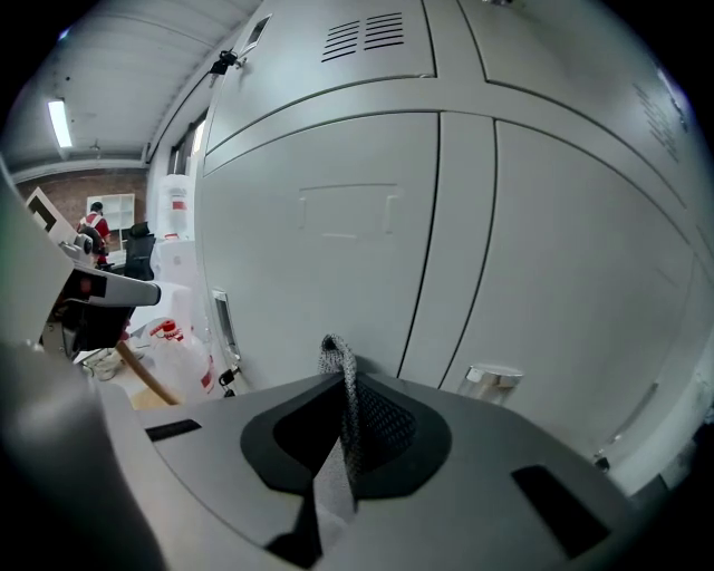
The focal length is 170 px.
- Tell me the distance from the viewpoint to the metal handle at pixel (492, 379). (Unit: centimeters)
- About 8.5 cm.
- Pixel (498, 203) further away than the cloth at pixel (337, 369)? Reply YES or NO.
- NO.
- Taking the locker doors at pixel (324, 223) as the closer one, how much farther is pixel (225, 199) (centimeters)?
- About 3.3 cm.
